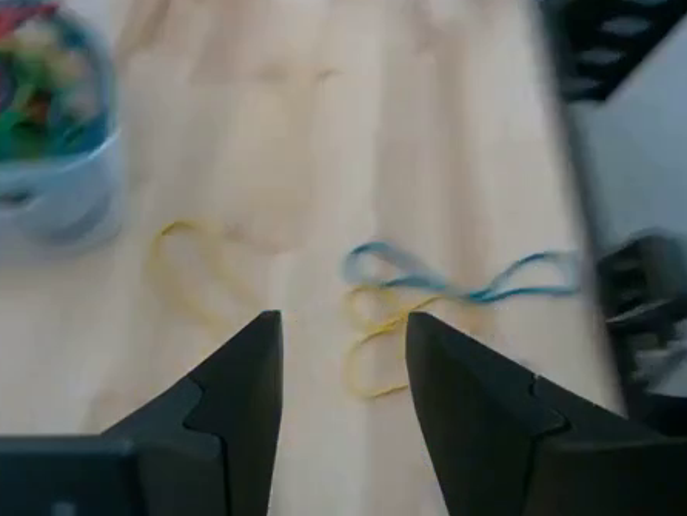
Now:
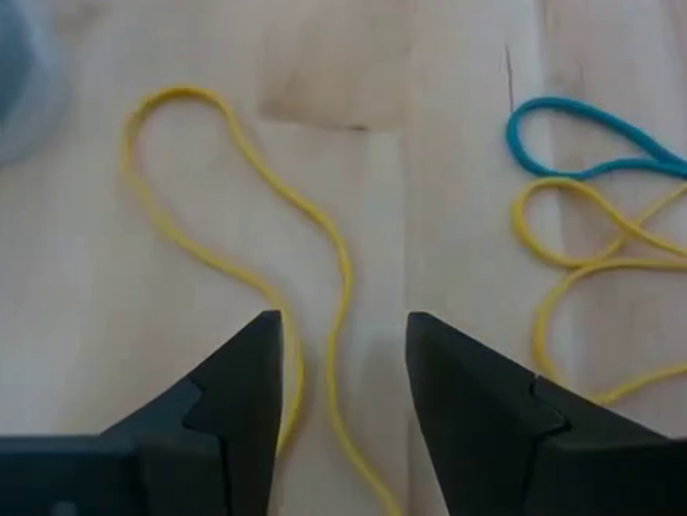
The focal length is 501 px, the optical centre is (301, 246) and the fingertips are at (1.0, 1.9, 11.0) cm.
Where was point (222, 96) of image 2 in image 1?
[205, 227]
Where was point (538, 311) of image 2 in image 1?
[350, 350]
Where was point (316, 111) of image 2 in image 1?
[252, 238]
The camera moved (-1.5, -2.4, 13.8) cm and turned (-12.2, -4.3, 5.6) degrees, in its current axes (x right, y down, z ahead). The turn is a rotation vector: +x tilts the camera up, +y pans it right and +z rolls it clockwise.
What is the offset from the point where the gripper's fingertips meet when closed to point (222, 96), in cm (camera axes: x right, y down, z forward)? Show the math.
In image 1: (205, 227)
Lens distortion: small
Corrected for the turn = (205, 227) rotated by (12.2, 4.3, -5.6) degrees = (235, 127)
Disparity in y = 127 - 96 = 31 px
Pixels from centre = 127 - 246 = -119 px
Depth = (focal length * move down - pixels from centre * move ahead) / disparity = (501 * (-2.4) - (-119) * 13.8) / 31 = (-1202.4 - (-1642.2)) / 31 = 439.8 / 31 = 14.2 cm
Right of the camera = (x - centre x) * depth / focal length = (222 - 301) * 14.2 / 501 = -2.2 cm
Down from the camera = (y - centre y) * depth / focal length = (96 - 246) * 14.2 / 501 = -4.3 cm
From the fingertips = (right, down, depth) - fingertips = (-2.2, -4.3, 14.2) - (1.0, 1.9, 11.0) = (-3.2, -6.2, 3.2) cm
Between the fingers? no
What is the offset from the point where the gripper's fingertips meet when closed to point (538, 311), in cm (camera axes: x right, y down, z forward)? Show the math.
In image 1: (350, 350)
Lens distortion: small
Corrected for the turn = (350, 350) rotated by (12.2, 4.3, -5.6) degrees = (392, 235)
Disparity in x = 392 - 538 = -146 px
Pixels from centre = 392 - 301 = 91 px
Depth = (focal length * move right - pixels from centre * move ahead) / disparity = (501 * (-1.5) - 91 * 13.8) / (-146) = (-751.5 - 1255.8) / (-146) = -2007.3 / (-146) = 13.7 cm
Right of the camera = (x - centre x) * depth / focal length = (538 - 301) * 13.7 / 501 = 6.5 cm
Down from the camera = (y - centre y) * depth / focal length = (311 - 246) * 13.7 / 501 = 1.8 cm
From the fingertips = (right, down, depth) - fingertips = (6.5, 1.8, 13.7) - (1.0, 1.9, 11.0) = (5.5, -0.1, 2.7) cm
Between the fingers? no
